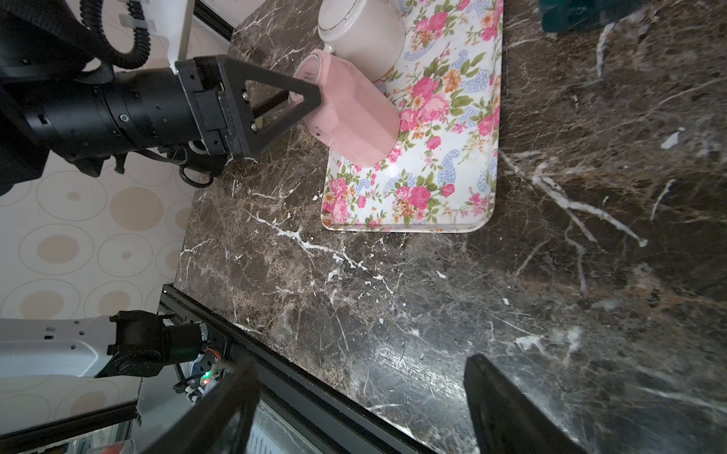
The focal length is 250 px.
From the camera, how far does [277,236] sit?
423 mm

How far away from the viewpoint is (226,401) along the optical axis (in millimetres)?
74

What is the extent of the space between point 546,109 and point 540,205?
8.0 cm

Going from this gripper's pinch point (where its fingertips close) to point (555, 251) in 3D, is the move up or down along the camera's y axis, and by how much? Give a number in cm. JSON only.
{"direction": "up", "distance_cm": 3.0}

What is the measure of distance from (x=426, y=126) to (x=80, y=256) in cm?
79.4

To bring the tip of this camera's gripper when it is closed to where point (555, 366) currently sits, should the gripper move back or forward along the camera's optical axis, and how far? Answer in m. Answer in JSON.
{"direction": "forward", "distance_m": 0.091}

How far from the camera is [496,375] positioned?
0.079 m

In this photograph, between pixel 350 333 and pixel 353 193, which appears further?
pixel 353 193

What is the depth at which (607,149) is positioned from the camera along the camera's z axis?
0.622 ft

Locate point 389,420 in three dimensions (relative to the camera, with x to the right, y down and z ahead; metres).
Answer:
(0.025, 0.183, 0.252)

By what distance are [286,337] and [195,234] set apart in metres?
0.433

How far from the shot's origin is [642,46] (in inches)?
7.42

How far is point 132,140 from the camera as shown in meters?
0.208

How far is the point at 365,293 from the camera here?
29.6cm

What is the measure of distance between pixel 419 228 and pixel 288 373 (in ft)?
0.855

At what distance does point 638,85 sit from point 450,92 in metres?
0.144

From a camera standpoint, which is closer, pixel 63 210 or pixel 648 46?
pixel 648 46

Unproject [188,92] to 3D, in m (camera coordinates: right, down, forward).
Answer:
(-0.130, -0.091, 0.188)

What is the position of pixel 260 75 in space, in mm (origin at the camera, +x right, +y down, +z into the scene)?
(-78, -105, 191)

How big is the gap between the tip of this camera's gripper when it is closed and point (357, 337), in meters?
0.210

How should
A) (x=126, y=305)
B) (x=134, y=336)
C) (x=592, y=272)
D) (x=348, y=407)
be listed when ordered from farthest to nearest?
(x=126, y=305), (x=134, y=336), (x=348, y=407), (x=592, y=272)

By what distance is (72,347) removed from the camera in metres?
0.331

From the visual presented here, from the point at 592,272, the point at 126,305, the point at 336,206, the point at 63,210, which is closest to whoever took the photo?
the point at 592,272

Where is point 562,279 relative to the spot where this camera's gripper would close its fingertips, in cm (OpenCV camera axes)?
(15.1, -1.1, 9.7)

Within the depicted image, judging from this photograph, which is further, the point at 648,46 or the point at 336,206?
the point at 336,206

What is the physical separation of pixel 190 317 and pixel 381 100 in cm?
56.4

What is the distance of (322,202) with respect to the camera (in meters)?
0.345
